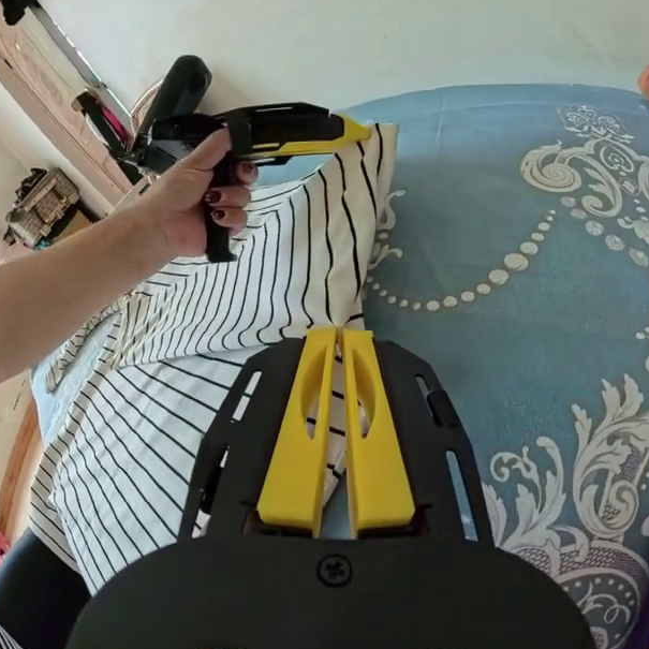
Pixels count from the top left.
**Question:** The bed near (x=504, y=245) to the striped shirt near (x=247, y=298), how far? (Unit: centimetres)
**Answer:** 32.9 centimeters

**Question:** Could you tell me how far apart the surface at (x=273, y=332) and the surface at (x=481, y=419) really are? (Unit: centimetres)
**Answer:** 23.8 centimeters

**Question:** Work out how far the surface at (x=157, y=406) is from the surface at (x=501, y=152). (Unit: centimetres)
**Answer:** 62.2 centimeters

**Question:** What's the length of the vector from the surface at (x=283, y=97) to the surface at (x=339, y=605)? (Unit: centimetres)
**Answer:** 108.5 centimeters

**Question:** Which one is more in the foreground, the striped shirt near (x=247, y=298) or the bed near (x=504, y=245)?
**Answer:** the bed

